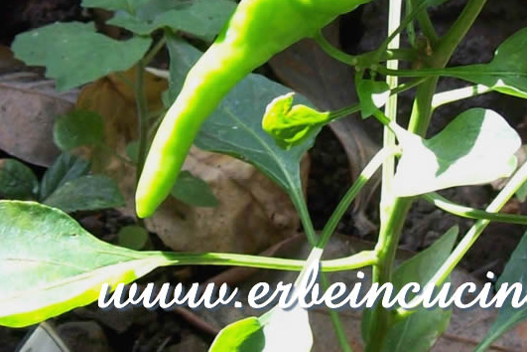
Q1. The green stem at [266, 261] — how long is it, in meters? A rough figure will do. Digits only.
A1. 0.06

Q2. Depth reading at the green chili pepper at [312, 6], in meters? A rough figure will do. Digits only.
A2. 0.27

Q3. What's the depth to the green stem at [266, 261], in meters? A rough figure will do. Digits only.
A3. 0.31

